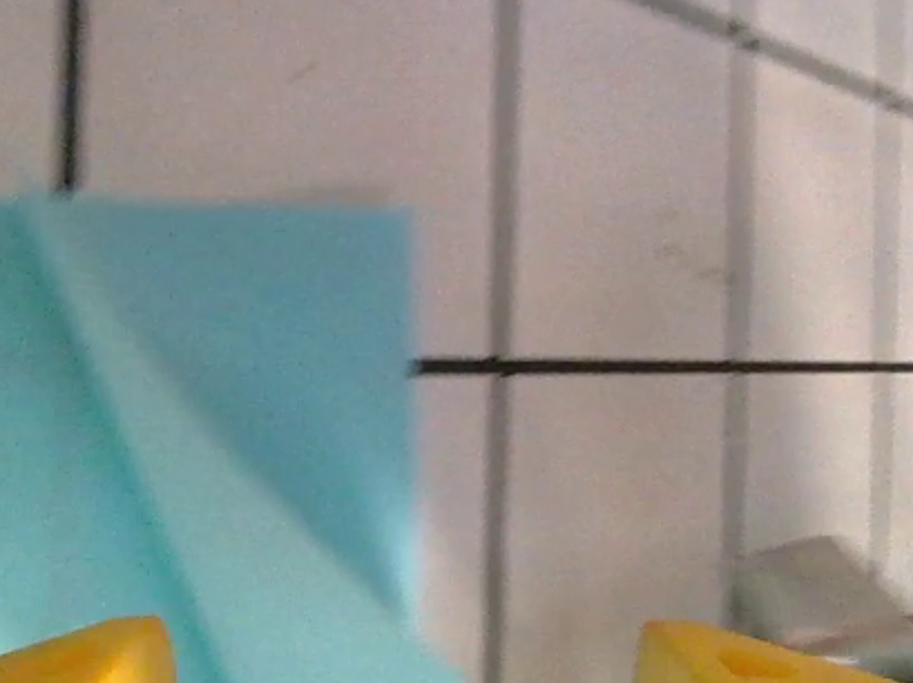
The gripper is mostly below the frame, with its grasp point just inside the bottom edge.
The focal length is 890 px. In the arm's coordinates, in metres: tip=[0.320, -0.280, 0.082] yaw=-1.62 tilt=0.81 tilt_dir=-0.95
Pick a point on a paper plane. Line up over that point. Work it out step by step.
Paper plane: at (128, 427)
Where the gripper would land: (124, 542)
Gap right in the picture ≈ 0.001 m
Gap up in the picture ≈ 0.020 m
Picture right, in the arm's axes = (cos(yaw), sin(yaw)) = (cos(-1.62), sin(-1.62)) = (-0.049, -0.999)
Picture up, in the arm's axes = (-sin(yaw), cos(yaw)) = (0.999, -0.049)
Move = gap right * picture right + gap up * picture up = 0.001 * (-0.049, -0.999) + 0.020 * (0.999, -0.049) = (0.020, -0.002) m
Goal = tip + move = (0.320, -0.280) + (0.020, -0.002) = (0.340, -0.282) m
Distance to move = sqrt(0.020^2 + (-0.002)^2) = 0.02010 m
Lined up to begin with (within 0.02 m)? 0.02010 >= 0.02, so no
